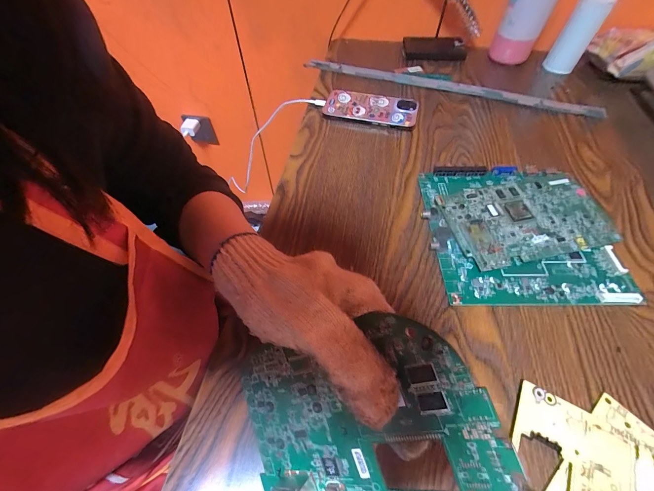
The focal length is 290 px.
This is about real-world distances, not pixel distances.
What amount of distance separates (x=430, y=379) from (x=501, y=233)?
23.0cm

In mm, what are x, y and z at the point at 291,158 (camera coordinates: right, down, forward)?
(-50, -125, 415)

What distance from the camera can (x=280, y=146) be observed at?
955 mm

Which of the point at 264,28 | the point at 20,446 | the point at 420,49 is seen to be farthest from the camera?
the point at 264,28

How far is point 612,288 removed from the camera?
0.278 meters

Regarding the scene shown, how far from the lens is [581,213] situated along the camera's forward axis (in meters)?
0.320

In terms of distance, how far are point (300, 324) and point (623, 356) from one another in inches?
11.72

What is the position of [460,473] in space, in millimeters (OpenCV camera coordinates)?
(62, 105, 134)

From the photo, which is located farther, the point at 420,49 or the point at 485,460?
the point at 420,49

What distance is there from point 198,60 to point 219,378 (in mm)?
853

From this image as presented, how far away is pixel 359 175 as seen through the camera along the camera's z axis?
39.2cm

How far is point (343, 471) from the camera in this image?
0.166 m

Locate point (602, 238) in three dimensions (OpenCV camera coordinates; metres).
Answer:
(0.290, -0.008, 0.305)

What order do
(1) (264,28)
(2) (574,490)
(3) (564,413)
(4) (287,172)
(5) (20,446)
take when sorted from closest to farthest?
1. (5) (20,446)
2. (2) (574,490)
3. (3) (564,413)
4. (4) (287,172)
5. (1) (264,28)

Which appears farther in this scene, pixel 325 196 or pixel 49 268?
pixel 325 196

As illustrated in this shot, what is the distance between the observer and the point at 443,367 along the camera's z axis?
13.7cm

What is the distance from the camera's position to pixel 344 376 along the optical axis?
0.137m

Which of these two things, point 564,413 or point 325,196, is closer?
point 564,413

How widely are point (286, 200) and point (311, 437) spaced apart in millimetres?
268

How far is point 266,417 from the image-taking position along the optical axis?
19.8cm

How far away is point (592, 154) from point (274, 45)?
2.576 ft

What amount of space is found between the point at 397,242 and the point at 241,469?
251 mm

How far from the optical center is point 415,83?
0.489 m
